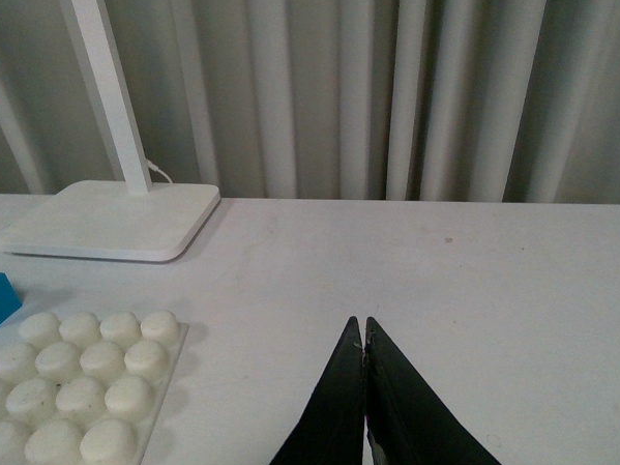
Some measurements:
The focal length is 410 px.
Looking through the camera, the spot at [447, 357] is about 0.305 m away.
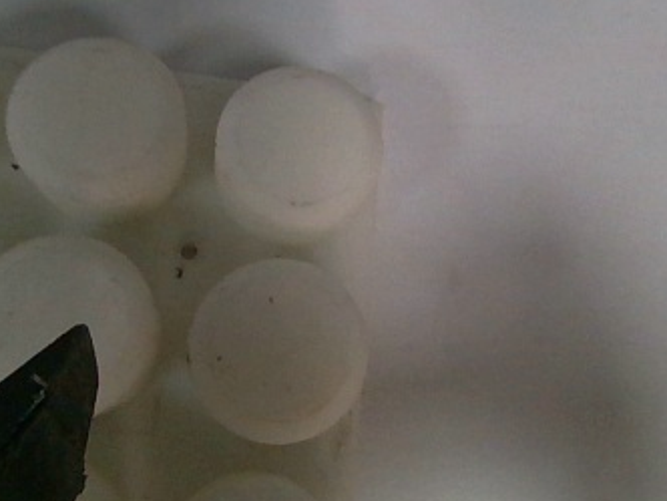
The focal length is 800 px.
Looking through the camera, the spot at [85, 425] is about 0.100 m away.
